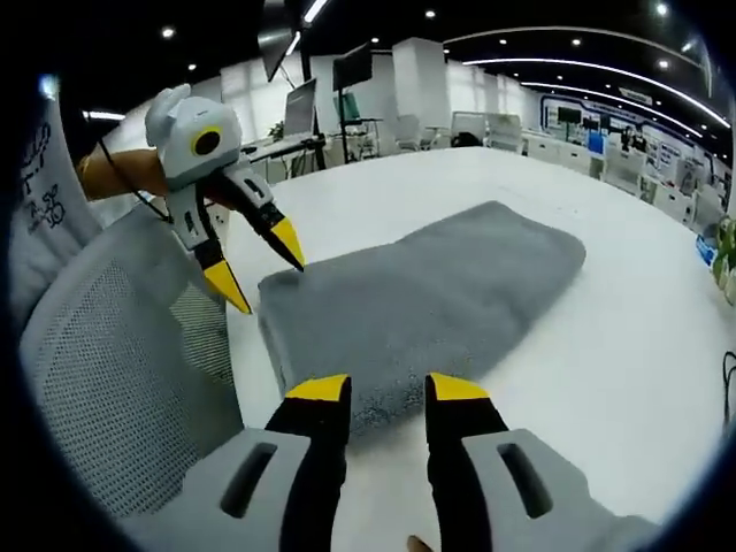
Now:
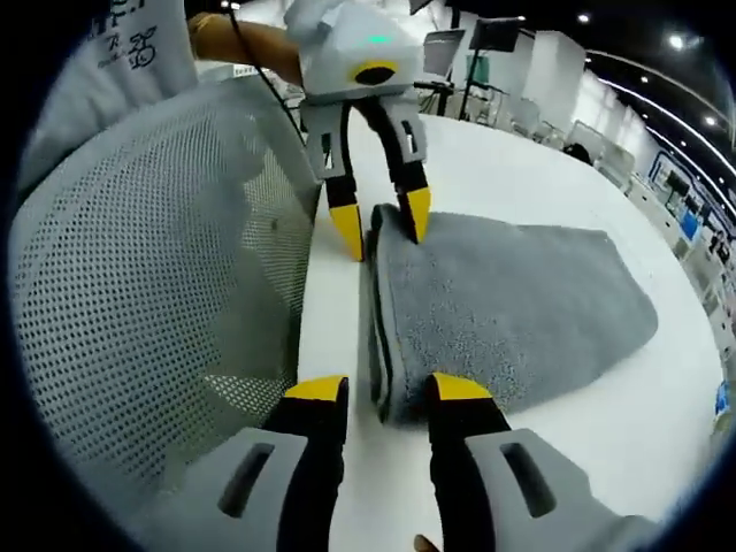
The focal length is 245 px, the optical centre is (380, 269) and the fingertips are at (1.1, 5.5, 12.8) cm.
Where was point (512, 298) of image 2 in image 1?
[398, 308]
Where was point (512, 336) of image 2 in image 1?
[406, 340]
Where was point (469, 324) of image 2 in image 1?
[360, 347]
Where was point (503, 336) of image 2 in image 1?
[395, 346]
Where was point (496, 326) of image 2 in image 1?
[387, 338]
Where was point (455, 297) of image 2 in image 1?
[343, 330]
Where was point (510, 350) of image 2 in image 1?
[406, 353]
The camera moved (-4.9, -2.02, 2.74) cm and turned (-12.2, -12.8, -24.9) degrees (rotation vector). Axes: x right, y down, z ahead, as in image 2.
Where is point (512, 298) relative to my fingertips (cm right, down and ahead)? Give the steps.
In image 1: (398, 308)
Lens distortion: too large to triangulate
Depth ≈ 16.9 cm
Right of the camera ≈ 10.2 cm
Down from the camera ≈ 2.3 cm
Offset = (right, down, depth) - fingertips = (10.2, 2.3, 16.9) - (1.1, 5.5, 12.8) = (9.1, -3.2, 4.1) cm
Would closing now pinch that exact spot? no
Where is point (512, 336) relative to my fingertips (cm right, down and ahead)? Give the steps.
In image 1: (406, 340)
Lens distortion: too large to triangulate
Depth ≈ 14.7 cm
Right of the camera ≈ 9.1 cm
Down from the camera ≈ 4.6 cm
Offset = (right, down, depth) - fingertips = (9.1, 4.6, 14.7) - (1.1, 5.5, 12.8) = (8.0, -0.9, 1.9) cm
Would closing now pinch that exact spot? no
